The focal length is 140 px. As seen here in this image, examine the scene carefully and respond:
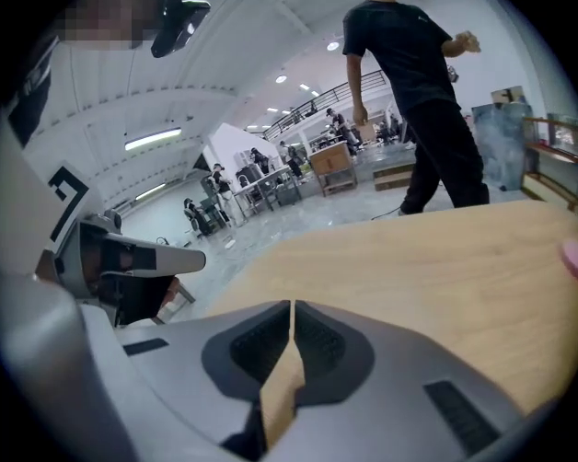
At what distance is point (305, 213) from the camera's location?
6.695ft

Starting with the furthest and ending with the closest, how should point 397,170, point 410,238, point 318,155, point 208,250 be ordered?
point 208,250 → point 318,155 → point 397,170 → point 410,238

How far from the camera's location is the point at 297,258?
1.096ft

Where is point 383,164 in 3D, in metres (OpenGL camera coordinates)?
(1.489, 1.071, -1.835)

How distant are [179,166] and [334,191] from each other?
519.1cm

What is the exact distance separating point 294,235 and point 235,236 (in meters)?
1.57

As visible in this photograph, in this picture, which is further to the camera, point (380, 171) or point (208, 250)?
point (208, 250)

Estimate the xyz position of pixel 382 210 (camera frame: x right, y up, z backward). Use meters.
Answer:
(0.882, 0.200, -1.162)

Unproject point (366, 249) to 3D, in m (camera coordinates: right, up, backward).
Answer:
(0.152, -0.037, -0.249)

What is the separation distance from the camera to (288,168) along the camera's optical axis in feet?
8.59

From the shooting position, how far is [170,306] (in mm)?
1306

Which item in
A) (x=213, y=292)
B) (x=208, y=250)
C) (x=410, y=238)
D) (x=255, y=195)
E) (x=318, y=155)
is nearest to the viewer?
(x=410, y=238)

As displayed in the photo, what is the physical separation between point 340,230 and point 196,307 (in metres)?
1.45

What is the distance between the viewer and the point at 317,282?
9.49 inches

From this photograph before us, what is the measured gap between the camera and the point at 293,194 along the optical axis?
9.635ft

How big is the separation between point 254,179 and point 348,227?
370.2 centimetres

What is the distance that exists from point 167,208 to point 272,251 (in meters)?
5.91

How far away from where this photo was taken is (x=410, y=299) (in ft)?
0.44

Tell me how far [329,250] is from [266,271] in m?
0.16

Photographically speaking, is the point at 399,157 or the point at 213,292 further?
the point at 399,157

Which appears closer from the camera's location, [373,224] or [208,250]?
[373,224]

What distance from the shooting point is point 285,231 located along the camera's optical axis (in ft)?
5.70

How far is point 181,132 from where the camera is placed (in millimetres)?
2481
